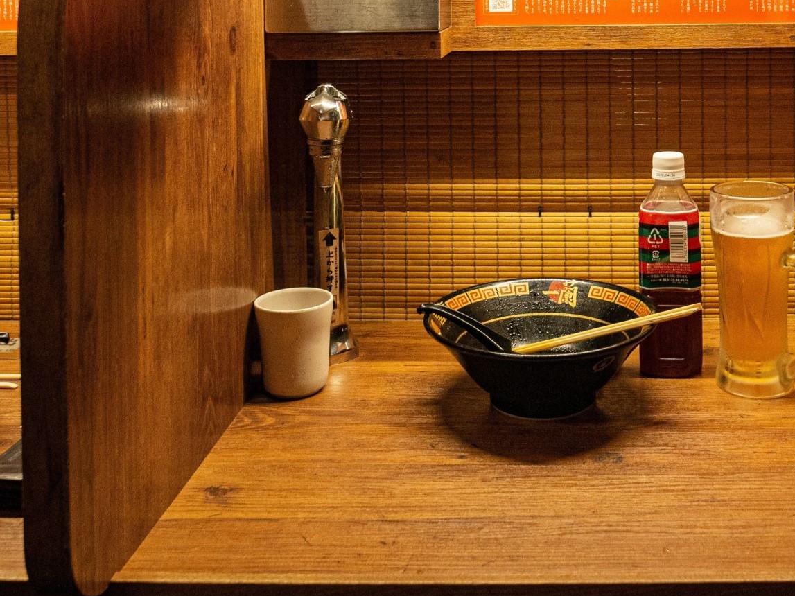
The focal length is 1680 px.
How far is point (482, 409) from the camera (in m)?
1.525
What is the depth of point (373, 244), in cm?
179.8
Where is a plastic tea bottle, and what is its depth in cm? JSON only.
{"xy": [671, 270], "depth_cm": 157.0}
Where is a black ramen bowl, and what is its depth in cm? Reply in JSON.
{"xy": [536, 324], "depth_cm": 159.0}
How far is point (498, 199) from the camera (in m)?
1.789
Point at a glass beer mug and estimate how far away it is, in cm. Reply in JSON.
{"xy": [760, 290], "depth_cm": 151.3}
